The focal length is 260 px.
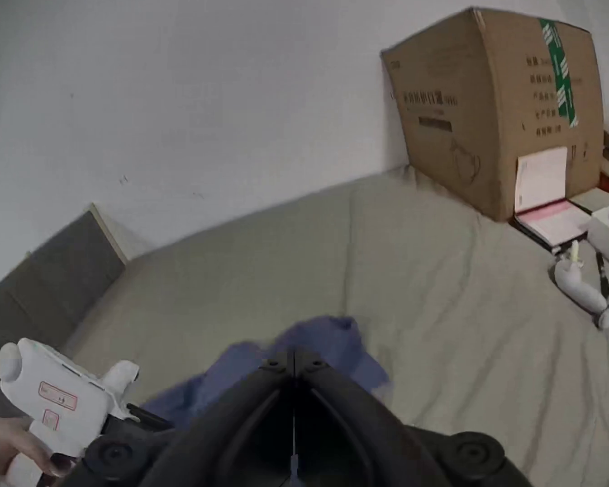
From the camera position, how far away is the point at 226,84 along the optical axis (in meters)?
0.86

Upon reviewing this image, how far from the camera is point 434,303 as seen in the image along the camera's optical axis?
1.318 feet

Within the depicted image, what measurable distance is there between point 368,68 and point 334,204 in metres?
0.59

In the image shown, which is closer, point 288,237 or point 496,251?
point 496,251

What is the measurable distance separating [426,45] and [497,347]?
731mm

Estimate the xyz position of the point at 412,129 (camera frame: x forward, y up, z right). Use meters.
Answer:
(0.877, 0.439, 0.420)

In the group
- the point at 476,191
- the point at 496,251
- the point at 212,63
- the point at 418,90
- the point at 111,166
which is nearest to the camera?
the point at 496,251

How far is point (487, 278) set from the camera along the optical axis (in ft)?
1.31

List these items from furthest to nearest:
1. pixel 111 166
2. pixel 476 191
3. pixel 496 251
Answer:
pixel 111 166, pixel 476 191, pixel 496 251

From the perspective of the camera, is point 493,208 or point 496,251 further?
point 493,208

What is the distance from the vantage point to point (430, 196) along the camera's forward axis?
0.73 metres

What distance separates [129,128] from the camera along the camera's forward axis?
2.901 feet

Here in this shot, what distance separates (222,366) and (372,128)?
3.283 feet

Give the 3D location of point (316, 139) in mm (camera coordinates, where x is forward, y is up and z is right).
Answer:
(994, 424, 50)

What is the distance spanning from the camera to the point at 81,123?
82.4 cm

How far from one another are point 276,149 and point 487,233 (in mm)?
818

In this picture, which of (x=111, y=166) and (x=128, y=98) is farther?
(x=111, y=166)

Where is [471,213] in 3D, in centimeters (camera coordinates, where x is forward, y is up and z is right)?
(58.8, 8.0, 44.3)

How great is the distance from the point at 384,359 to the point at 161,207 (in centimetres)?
113.0

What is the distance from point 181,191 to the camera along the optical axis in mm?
1052

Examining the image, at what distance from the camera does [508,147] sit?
1.401 feet

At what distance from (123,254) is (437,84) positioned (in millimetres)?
1571

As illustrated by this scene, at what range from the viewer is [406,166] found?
1.03 metres
